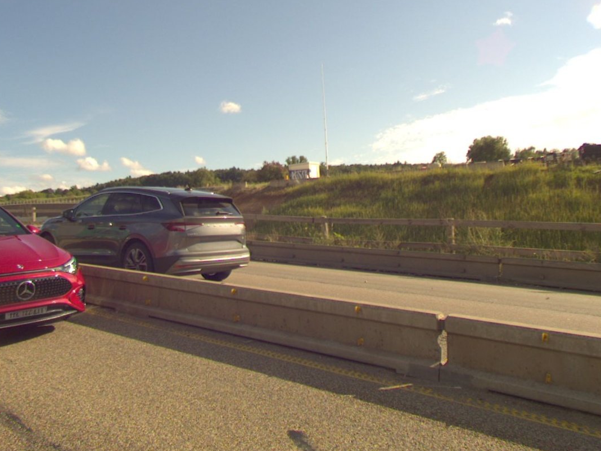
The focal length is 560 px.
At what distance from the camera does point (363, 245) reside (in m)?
14.1

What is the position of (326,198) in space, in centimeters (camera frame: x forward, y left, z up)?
(5994, -274, 287)

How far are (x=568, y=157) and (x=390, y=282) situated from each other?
46414 millimetres

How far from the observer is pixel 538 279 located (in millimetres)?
11005

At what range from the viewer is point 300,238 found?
7.69 metres

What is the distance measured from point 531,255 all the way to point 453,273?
1.66 m

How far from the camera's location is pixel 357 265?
43.9 ft

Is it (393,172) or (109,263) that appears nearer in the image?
(109,263)

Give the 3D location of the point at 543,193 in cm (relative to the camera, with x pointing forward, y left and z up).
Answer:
(4370, -1849, 238)

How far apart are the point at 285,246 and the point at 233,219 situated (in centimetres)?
79

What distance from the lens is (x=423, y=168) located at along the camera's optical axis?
6068cm

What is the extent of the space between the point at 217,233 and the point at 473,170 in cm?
4985

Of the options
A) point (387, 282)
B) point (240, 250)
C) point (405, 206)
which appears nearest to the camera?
point (240, 250)

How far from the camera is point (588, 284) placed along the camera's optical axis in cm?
1041

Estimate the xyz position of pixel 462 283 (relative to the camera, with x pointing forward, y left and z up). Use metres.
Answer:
(10.99, -3.08, -1.07)

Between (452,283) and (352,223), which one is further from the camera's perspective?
(352,223)

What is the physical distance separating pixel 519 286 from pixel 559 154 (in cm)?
4463

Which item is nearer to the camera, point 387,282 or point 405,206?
point 387,282

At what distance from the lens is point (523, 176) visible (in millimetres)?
47107

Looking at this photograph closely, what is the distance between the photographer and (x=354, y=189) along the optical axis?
195 ft

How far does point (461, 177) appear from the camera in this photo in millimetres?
51762

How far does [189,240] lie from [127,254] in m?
1.50

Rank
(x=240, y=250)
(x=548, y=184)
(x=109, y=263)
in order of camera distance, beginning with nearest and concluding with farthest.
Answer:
(x=240, y=250), (x=109, y=263), (x=548, y=184)
